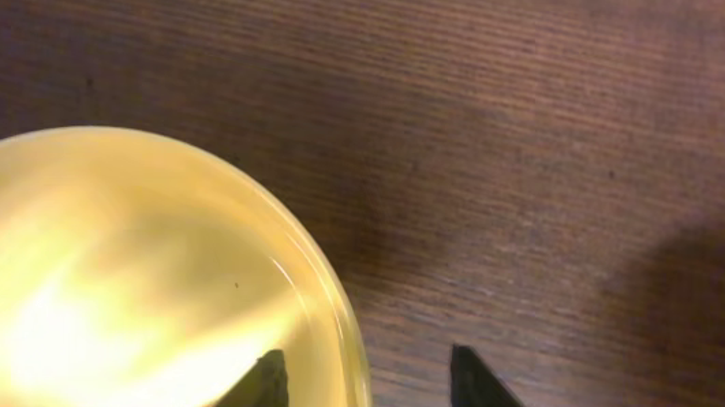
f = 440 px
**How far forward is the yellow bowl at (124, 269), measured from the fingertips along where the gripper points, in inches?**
Close to 1.5 inches.

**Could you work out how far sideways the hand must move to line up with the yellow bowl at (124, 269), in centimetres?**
For the yellow bowl at (124, 269): 6.8 centimetres to the left.

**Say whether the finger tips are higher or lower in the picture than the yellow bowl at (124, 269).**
In the picture, the finger tips appear lower than the yellow bowl at (124, 269).

